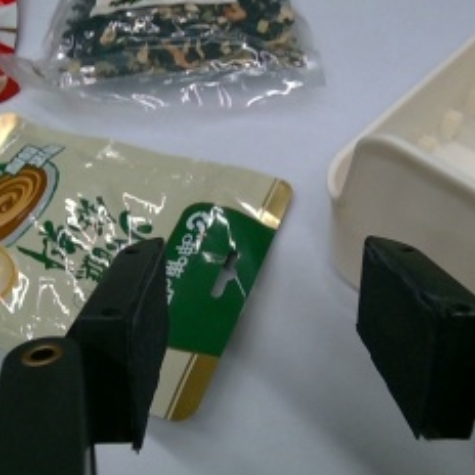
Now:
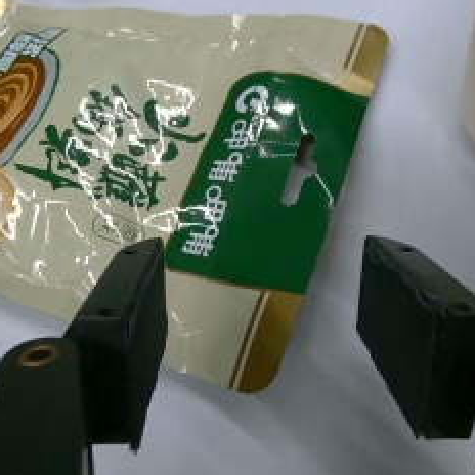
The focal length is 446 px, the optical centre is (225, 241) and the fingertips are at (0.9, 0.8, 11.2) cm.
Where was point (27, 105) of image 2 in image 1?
[31, 203]
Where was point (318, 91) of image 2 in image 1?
[243, 221]
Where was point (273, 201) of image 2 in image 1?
[205, 294]
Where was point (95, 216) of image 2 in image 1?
[75, 292]
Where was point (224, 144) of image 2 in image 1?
[175, 250]
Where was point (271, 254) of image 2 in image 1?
[200, 330]
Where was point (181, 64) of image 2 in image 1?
[149, 187]
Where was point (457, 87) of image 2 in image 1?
[332, 229]
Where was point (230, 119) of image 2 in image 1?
[181, 233]
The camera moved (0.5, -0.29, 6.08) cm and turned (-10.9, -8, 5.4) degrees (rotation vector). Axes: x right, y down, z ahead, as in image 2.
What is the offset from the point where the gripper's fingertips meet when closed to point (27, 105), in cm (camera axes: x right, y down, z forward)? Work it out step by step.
Same point in image 1: (31, 203)
Lens distortion: small
Without the rotation = (31, 203) rotated by (10.9, 8, -5.4) degrees = (90, 135)
Shift in x = 90 − 27 = 63 px
Pixels from centre = 90 − 225 = -135 px
Depth = (focal length × move right − pixels from centre × move ahead) ÷ shift = (446 × 0.5 − (-135) × 6.08) ÷ 63 = (223 − (-820.8)) ÷ 63 = 1043.8 ÷ 63 = 16.6 cm
Right of the camera = (x − centre x) × depth ÷ focal length = (27 − 225) × 16.6 ÷ 446 = -7.4 cm
Down from the camera = (y − centre y) × depth ÷ focal length = (105 − 241) × 16.6 ÷ 446 = -5.1 cm
Offset = (right, down, depth) − fingertips = (-7.4, -5.1, 16.6) − (0.9, 0.8, 11.2) = (-8.3, -5.9, 5.4) cm
Between the fingers? no
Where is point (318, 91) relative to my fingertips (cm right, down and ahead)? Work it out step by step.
Same point in image 1: (243, 221)
Lens distortion: small
Without the rotation = (243, 221) rotated by (10.9, 8, -5.4) degrees = (301, 128)
Shift in y = 128 − 91 = 37 px
Pixels from centre = 128 − 241 = -113 px
Depth = (focal length × move down − pixels from centre × move ahead) ÷ shift = (446 × (-0.29) − (-113) × 6.08) ÷ 37 = (-129.34 − (-687.04)) ÷ 37 = 557.7 ÷ 37 = 15.1 cm
Right of the camera = (x − centre x) × depth ÷ focal length = (318 − 225) × 15.1 ÷ 446 = 3.1 cm
Down from the camera = (y − centre y) × depth ÷ focal length = (91 − 241) × 15.1 ÷ 446 = -5.1 cm
Offset = (right, down, depth) − fingertips = (3.1, -5.1, 15.1) − (0.9, 0.8, 11.2) = (2.2, -5.9, 3.9) cm
Between the fingers? no
